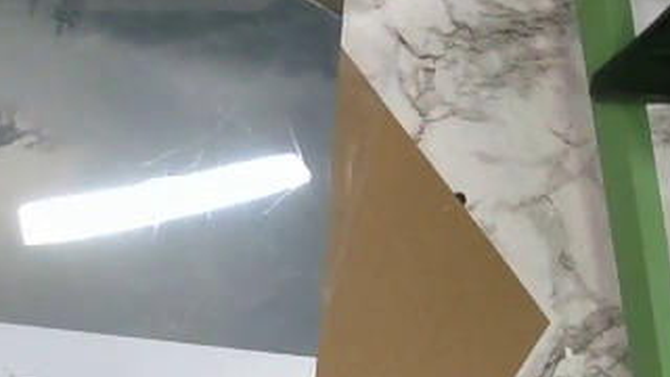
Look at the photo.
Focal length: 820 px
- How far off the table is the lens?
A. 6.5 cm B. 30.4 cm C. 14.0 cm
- B.
